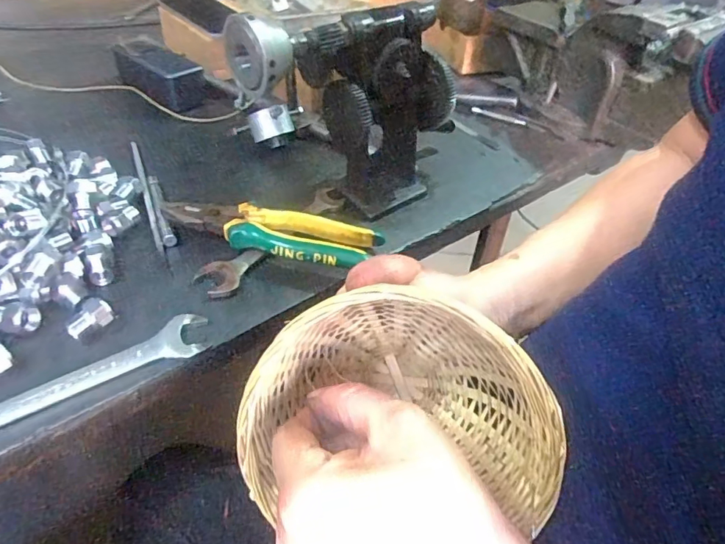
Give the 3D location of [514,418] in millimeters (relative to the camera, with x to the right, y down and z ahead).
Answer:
(79, 76, 258)

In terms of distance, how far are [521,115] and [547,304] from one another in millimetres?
461

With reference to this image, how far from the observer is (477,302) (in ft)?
0.916

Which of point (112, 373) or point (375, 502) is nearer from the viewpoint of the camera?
point (375, 502)

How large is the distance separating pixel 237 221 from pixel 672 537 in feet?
1.167

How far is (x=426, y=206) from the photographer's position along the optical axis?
1.674ft

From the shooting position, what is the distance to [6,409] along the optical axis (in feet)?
1.000

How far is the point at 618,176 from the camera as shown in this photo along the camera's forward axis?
33.9 cm

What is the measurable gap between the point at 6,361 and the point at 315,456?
24.5 centimetres

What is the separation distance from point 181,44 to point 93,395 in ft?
1.896

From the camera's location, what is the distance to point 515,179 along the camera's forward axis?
1.911ft

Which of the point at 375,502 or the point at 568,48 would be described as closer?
the point at 375,502

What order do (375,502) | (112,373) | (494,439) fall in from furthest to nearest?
(112,373), (494,439), (375,502)

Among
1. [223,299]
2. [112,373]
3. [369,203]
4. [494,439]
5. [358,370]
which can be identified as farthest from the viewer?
[369,203]

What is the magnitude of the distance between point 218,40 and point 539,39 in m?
0.431

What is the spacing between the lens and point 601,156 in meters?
0.651

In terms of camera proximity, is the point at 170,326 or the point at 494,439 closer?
the point at 494,439

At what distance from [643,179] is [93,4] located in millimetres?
1010

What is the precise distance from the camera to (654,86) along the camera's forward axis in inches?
23.75

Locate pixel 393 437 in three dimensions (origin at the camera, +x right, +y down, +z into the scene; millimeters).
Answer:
(12, 65, 193)

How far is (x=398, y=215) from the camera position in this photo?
493 millimetres

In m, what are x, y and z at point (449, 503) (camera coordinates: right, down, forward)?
(0.032, 0.084, 0.181)

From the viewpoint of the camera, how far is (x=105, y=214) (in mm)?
436
